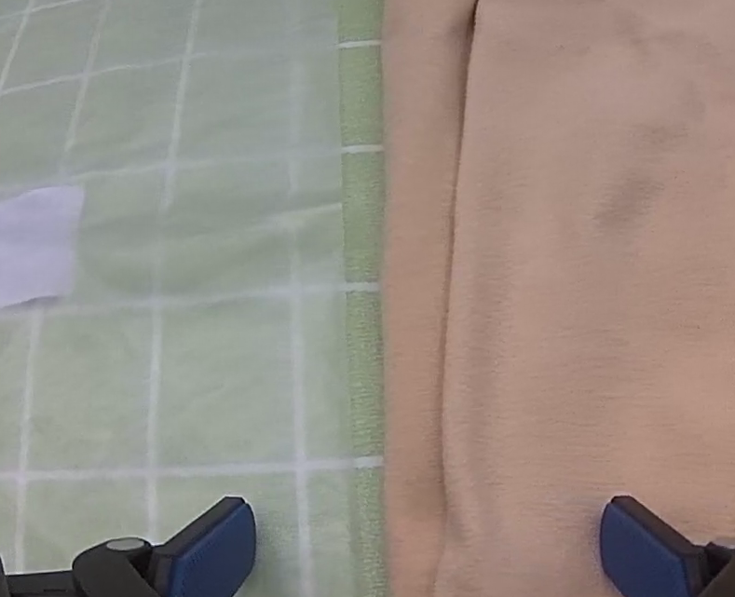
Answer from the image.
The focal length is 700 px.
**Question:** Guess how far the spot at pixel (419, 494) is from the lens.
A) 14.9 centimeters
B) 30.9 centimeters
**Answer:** A

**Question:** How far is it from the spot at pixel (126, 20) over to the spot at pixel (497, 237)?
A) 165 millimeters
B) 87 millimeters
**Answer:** A

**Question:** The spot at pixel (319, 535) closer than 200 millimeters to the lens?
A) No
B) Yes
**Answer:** B

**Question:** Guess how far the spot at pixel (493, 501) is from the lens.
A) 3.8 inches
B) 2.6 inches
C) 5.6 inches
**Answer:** C

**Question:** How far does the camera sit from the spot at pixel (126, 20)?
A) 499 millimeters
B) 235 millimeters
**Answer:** B

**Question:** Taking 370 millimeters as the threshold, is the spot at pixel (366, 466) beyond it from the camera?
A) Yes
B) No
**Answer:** B

